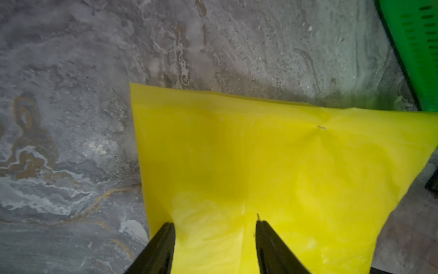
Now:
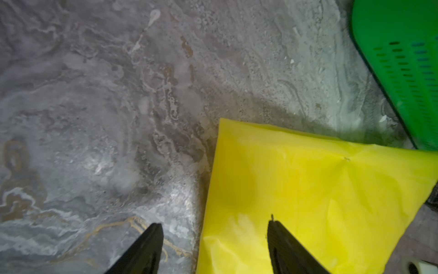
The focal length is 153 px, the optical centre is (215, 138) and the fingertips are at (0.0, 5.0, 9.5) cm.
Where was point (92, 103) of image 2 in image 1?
[102, 61]
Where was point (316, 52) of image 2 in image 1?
[336, 20]
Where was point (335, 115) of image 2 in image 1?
[349, 92]
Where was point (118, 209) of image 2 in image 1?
[128, 175]
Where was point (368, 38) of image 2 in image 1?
[395, 3]
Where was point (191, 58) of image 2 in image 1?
[205, 18]
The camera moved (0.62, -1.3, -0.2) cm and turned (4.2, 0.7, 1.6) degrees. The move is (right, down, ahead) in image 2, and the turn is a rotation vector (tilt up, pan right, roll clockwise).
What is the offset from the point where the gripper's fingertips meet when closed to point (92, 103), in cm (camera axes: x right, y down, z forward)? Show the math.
In image 1: (102, 61)
Lens distortion: small, but non-square pixels can throw off triangulation
Depth by eye ≈ 9.0 cm
Right of the camera = (x - centre x) × depth / focal length = (92 - 215) × 9.0 / 153 = -7.2 cm
Down from the camera = (y - centre y) × depth / focal length = (103 - 138) × 9.0 / 153 = -2.1 cm
From the fingertips = (right, down, depth) - fingertips = (-7.2, -2.1, 9.0) - (0.0, 5.0, 9.5) = (-7.2, -7.1, -0.5) cm
Would closing now pinch that exact spot? no
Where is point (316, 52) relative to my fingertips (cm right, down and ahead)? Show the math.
In image 1: (336, 20)
Lens distortion: small
Without the rotation = (336, 20) rotated by (-4.2, -0.7, -1.6) degrees = (324, 35)
Shift in y = 35 - 52 = -17 px
Pixels from centre = 35 - 138 = -103 px
Depth = (focal length × move down - pixels from centre × move ahead) / shift = (153 × (-1.3) - (-103) × (-0.2)) / (-17) = (-198.9 - 20.6) / (-17) = -219.5 / (-17) = 12.9 cm
Right of the camera ≈ 8.4 cm
Down from the camera ≈ -6.8 cm
From the fingertips = (right, down, depth) - fingertips = (8.4, -6.8, 12.9) - (0.0, 5.0, 9.5) = (8.4, -11.8, 3.4) cm
Would closing now pinch that exact spot? no
